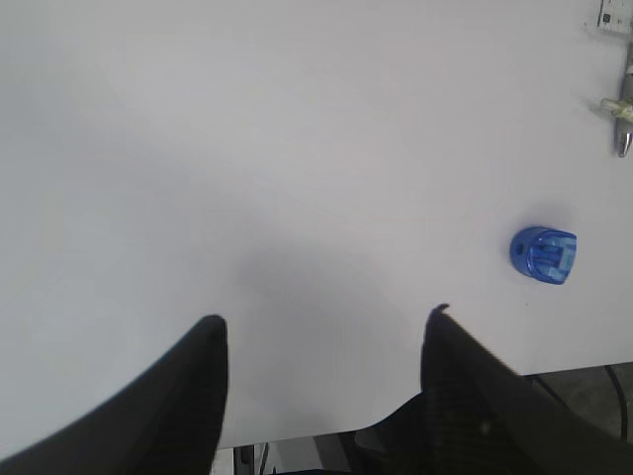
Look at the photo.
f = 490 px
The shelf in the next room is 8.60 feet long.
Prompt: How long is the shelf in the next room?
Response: 8.60 feet

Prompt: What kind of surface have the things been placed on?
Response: They are on a plain, smooth white surface that looks like a tabletop.

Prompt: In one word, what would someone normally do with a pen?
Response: Writing

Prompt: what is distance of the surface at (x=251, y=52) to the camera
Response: 28.4 cm

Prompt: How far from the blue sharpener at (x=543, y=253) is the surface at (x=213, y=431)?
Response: 27.1 cm

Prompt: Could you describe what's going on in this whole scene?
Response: A mostly empty pale surface is seen from above, with a small blue object towards the right and part of a metallic item near the upper right corner. Two dark, blurry gripper fingers reach in from the bottom. Beyond the surface's lower edge it is dark, with some cables visible.

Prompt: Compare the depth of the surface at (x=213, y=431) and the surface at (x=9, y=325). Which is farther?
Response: The surface at (x=9, y=325)

